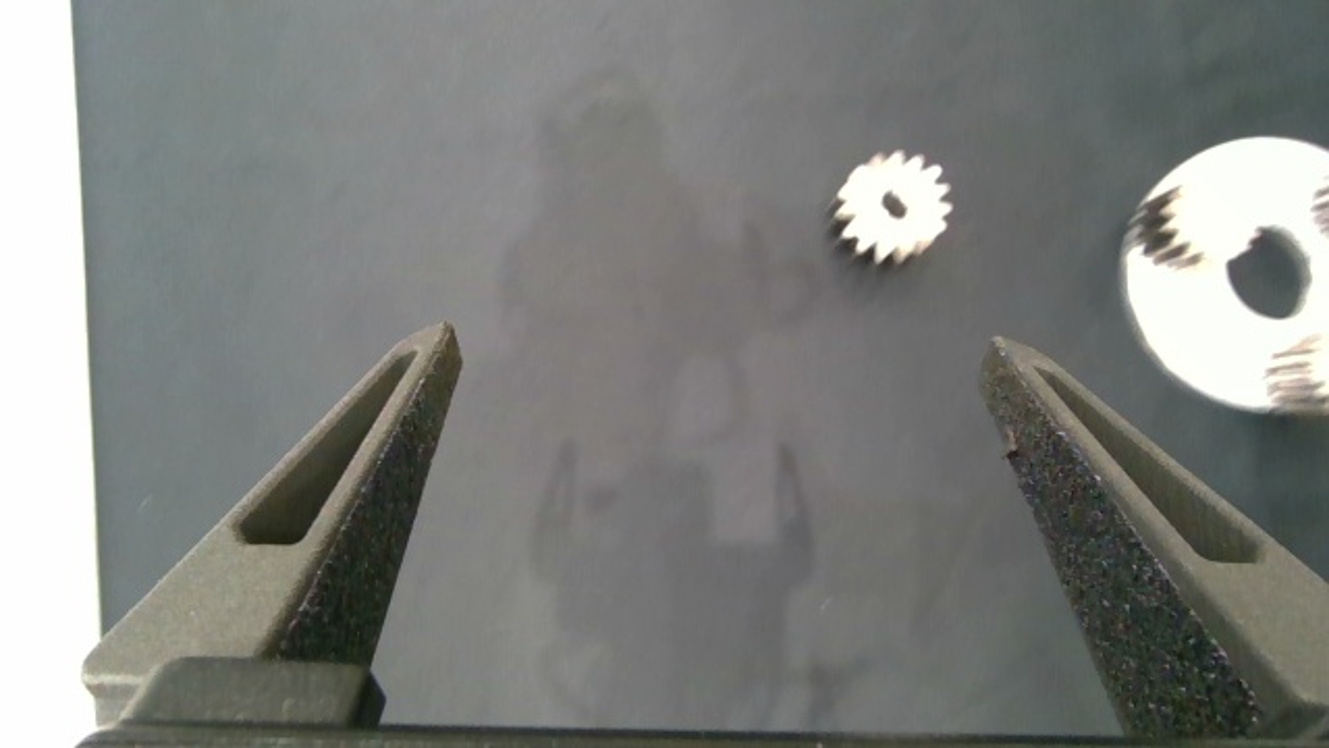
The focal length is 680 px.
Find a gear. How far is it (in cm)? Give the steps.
Location: (893, 210)
Edge pixels: (856, 169), (929, 242)
Size in the image = √((929 − 856)² + (242 − 169)²) = 103 px
True size ≈ 4.9 cm
Depth = focal length × true size ÷ size in the image = 680 × 4.9 ÷ 103 = 32.3 cm
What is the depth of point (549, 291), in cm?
34.0
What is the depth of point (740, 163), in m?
0.348
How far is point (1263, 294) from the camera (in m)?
0.344
